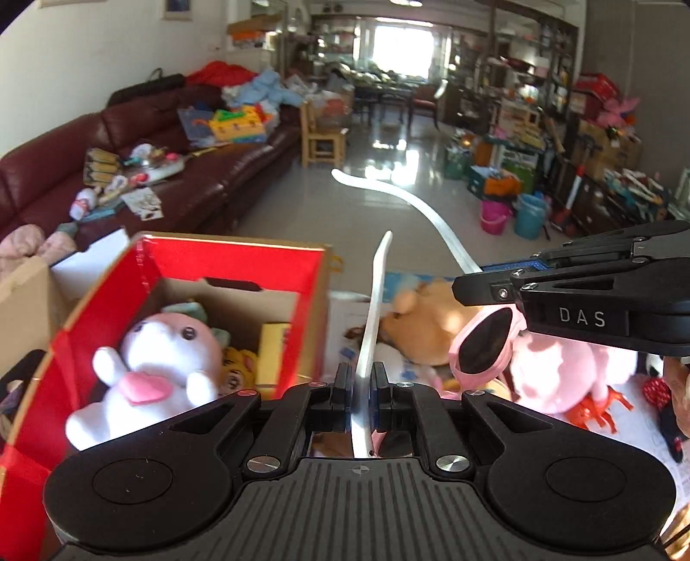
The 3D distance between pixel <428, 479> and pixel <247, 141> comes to 7 ft.
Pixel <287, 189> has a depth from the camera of 7 ft.
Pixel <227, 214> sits 5 ft from the camera.
